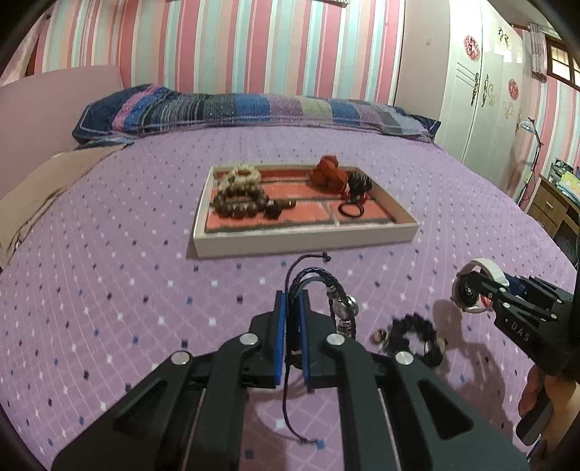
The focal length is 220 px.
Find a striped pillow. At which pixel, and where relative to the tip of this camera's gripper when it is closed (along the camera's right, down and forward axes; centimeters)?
[253,108], offset (-17.4, -64.9, 80.1)

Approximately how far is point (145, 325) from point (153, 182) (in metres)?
0.376

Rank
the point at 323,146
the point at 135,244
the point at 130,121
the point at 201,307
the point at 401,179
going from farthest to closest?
the point at 130,121, the point at 323,146, the point at 401,179, the point at 135,244, the point at 201,307

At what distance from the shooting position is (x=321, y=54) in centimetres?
126.2

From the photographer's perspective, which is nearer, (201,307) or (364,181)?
(201,307)

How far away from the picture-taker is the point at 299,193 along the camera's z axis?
1.385 feet

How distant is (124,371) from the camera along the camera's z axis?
5.24 inches

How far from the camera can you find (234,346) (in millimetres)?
68

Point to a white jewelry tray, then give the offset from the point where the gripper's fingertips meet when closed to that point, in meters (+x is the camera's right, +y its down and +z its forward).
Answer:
[305, 240], offset (0.019, -0.031, 0.150)

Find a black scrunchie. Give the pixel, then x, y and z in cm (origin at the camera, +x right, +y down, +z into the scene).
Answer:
(417, 336), at (13.6, 10.6, 19.4)

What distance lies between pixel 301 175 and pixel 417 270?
1.022 feet

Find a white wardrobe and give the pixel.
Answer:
[482,94]

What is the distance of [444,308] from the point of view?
22.3cm

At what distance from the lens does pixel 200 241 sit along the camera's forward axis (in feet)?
0.822

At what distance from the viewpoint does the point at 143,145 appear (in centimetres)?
69.7

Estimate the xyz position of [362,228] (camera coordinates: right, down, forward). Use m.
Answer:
(0.097, -0.012, 0.290)

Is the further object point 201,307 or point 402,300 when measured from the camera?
point 402,300

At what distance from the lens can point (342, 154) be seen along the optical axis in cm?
66.3

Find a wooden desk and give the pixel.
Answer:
[554, 203]

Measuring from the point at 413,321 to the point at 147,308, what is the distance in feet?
0.914

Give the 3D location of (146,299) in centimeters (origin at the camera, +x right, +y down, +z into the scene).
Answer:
(-15.7, 6.8, 20.1)

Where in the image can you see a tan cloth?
(54, 177)

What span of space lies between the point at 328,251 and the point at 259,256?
3.60 inches
